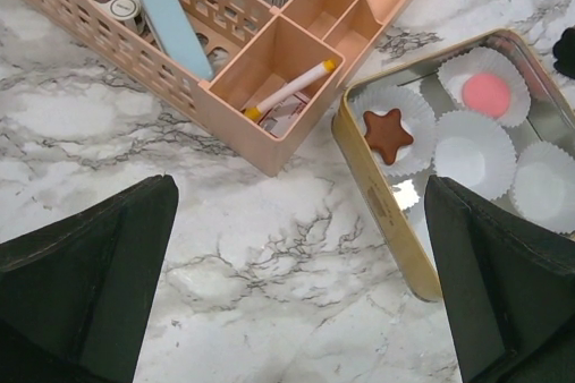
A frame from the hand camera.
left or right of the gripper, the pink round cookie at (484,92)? Right.
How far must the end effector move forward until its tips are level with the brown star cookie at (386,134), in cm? Around 16.5 cm forward.
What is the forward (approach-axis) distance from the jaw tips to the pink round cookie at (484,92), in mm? 217 mm.
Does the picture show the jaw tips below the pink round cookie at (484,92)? Yes.
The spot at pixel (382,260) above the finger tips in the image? No.
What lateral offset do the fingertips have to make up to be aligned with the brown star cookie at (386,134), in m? Probably 0.065 m to the right.
